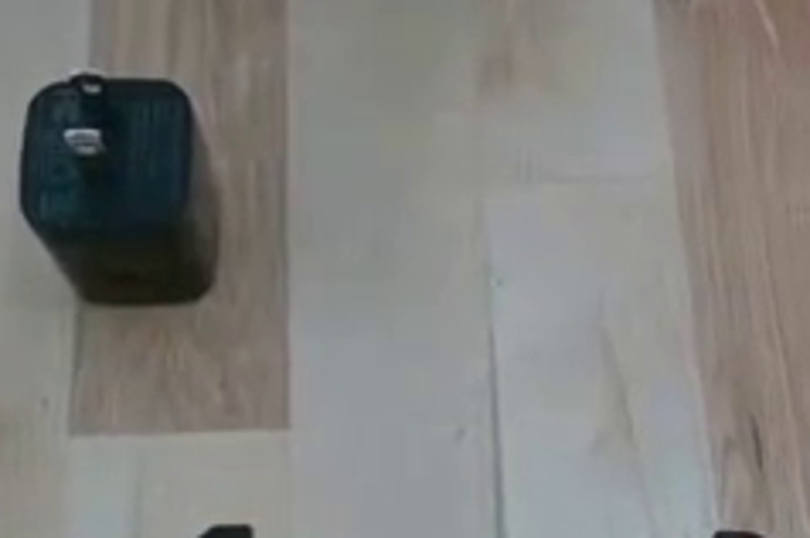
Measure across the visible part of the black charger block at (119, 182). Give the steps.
Actual span ≈ 4.6 cm
Endpoints: (119, 80), (119, 304)
Span in pixels = 304 - 80 = 224 px
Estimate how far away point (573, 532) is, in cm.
22.6
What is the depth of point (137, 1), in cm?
26.4
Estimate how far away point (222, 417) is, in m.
0.23
